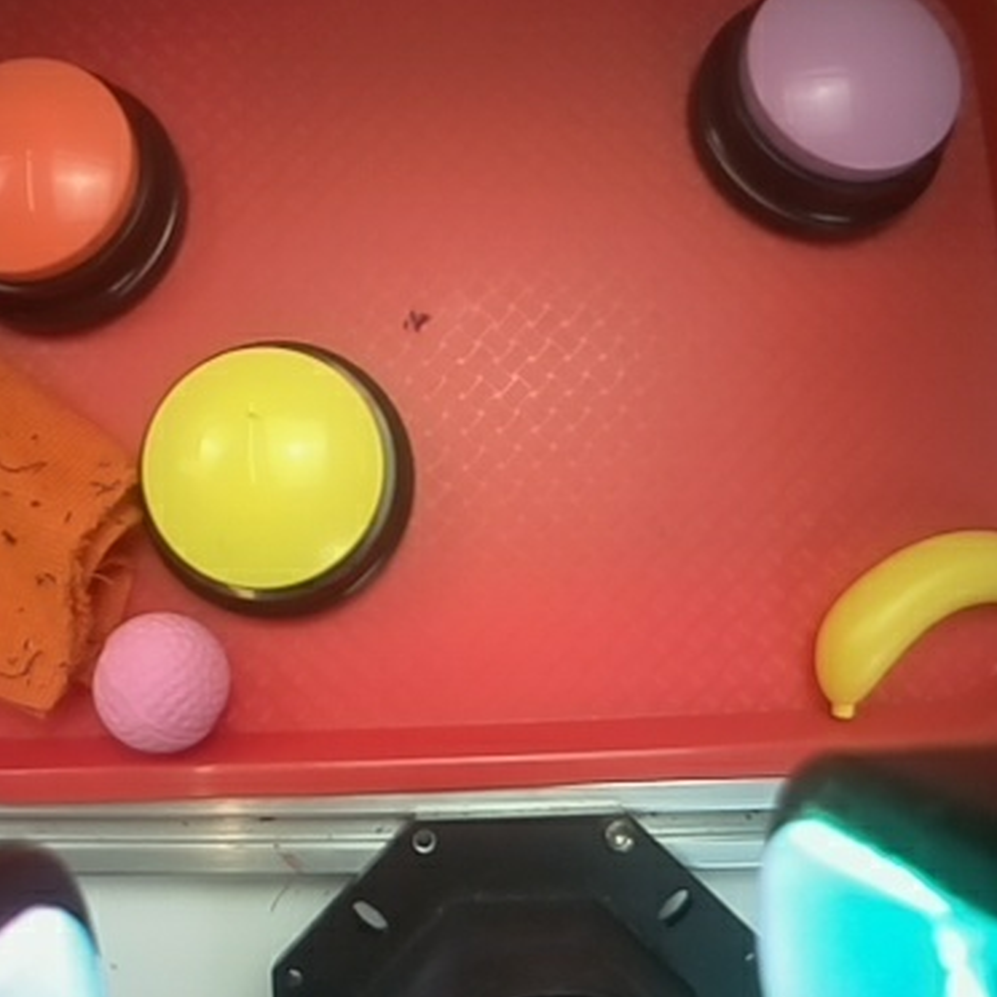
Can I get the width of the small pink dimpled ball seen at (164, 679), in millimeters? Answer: Maybe 39 mm.
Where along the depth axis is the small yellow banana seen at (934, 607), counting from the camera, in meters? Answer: Roughly 0.264 m from the viewpoint.
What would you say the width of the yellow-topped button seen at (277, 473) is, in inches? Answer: Maybe 3.1 in.
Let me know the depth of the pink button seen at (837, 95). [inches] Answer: Depth: 10.2 in.
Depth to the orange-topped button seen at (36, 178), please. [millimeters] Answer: 255 mm, roughly.
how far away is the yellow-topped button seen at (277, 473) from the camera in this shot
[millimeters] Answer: It's 251 mm away.
